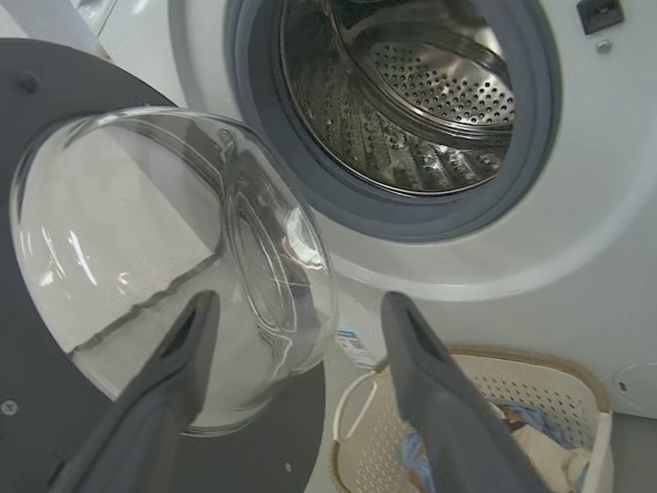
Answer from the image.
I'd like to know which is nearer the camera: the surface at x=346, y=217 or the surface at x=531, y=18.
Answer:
The surface at x=531, y=18
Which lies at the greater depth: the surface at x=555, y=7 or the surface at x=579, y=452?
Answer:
The surface at x=579, y=452
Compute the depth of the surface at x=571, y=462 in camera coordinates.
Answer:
0.434 m
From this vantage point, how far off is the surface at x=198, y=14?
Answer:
0.397 m
